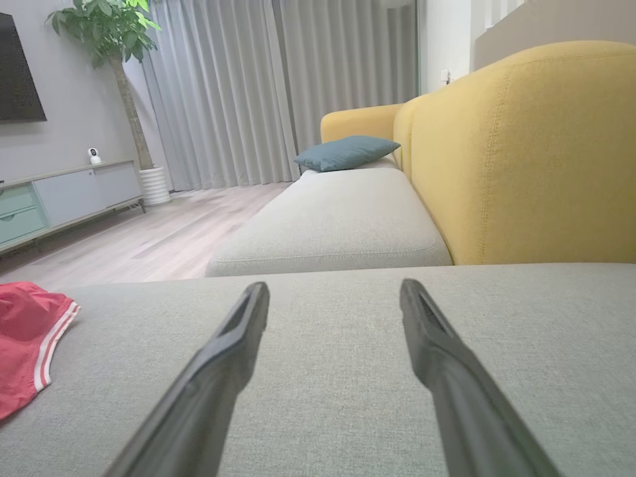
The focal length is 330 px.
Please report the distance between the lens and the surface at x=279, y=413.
approximately 24.9 centimeters
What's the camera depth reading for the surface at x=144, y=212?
approximately 317.1 centimeters
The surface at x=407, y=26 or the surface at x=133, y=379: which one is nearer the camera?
the surface at x=133, y=379
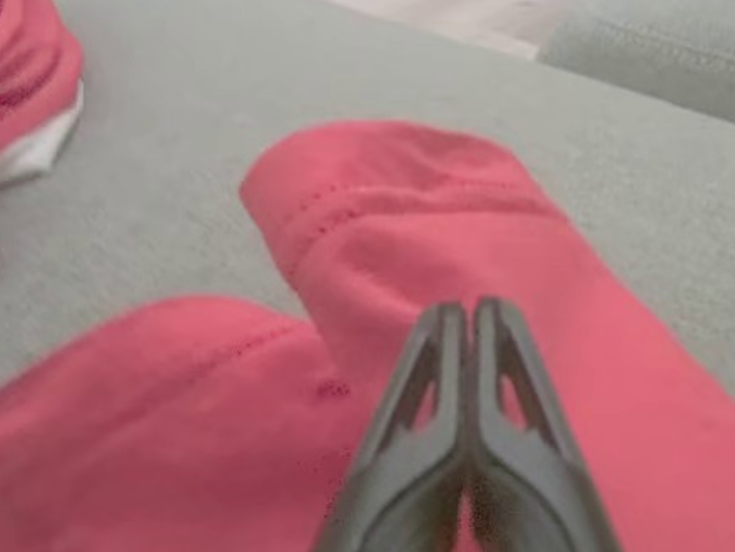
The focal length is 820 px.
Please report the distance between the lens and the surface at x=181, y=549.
approximately 14.3 centimeters
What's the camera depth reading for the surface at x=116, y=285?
approximately 25.5 centimeters
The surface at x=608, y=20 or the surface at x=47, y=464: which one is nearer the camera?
the surface at x=47, y=464
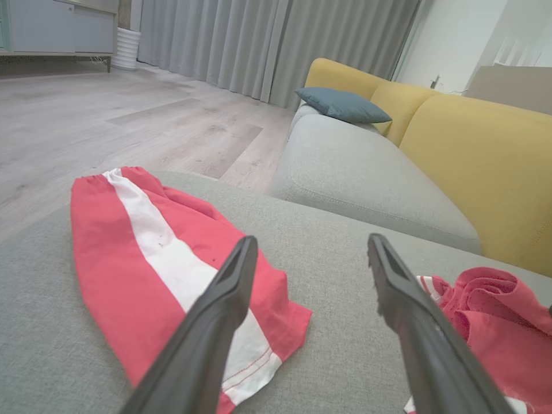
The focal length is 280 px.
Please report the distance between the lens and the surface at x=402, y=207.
approximately 66.0 centimeters
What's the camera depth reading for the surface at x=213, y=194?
approximately 44.2 centimeters
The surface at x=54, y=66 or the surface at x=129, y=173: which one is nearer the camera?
the surface at x=129, y=173
